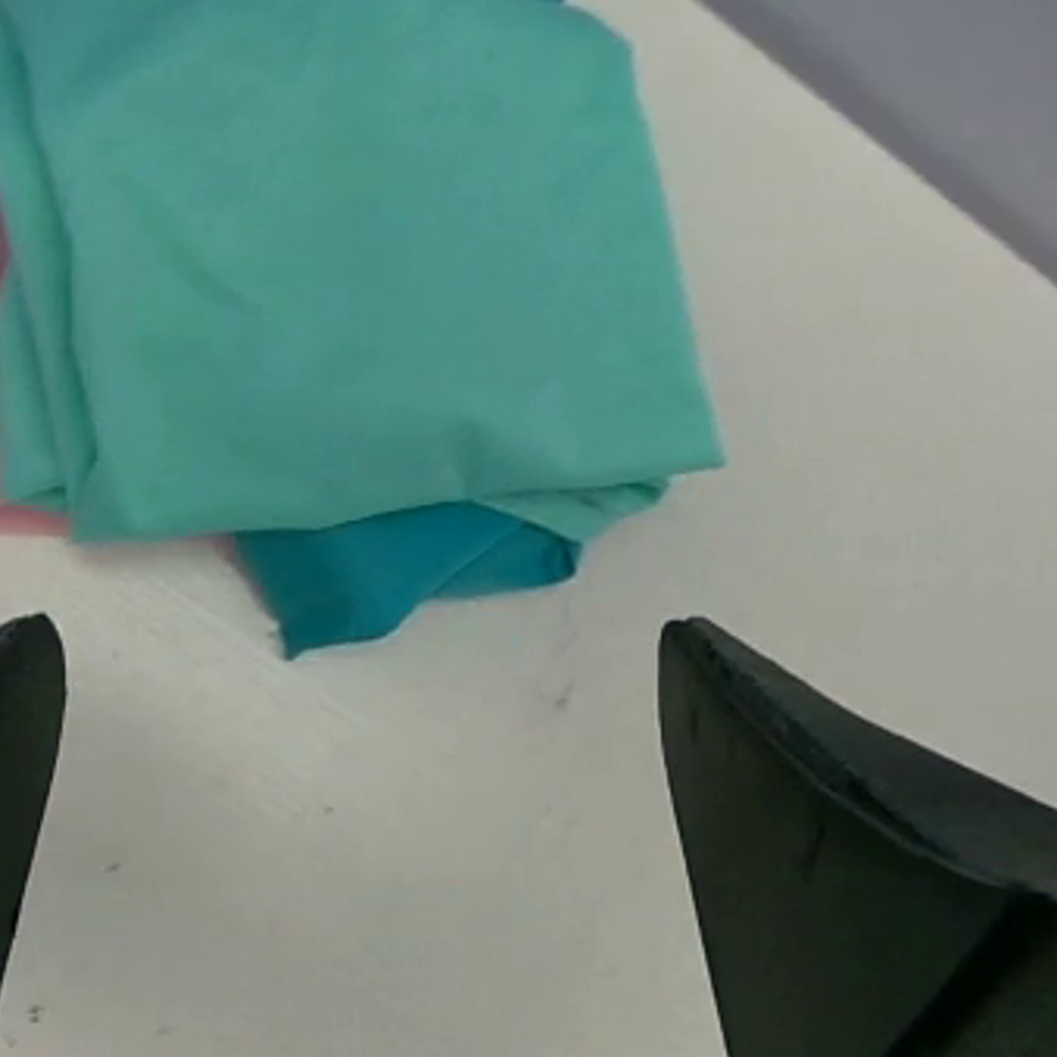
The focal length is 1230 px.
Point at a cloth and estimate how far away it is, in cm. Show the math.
Position in the image: (456, 328)
Endpoints: (10, 232), (665, 232)
Size in pixels = 665 − 10 = 655 px
Real size ≈ 20.8 cm
Distance = focal length × real size ÷ size in pixels = 1230 × 20.8 ÷ 655 = 39.1 cm
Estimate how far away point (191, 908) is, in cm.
41.4
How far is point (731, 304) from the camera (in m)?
0.50
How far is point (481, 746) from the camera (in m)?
0.45
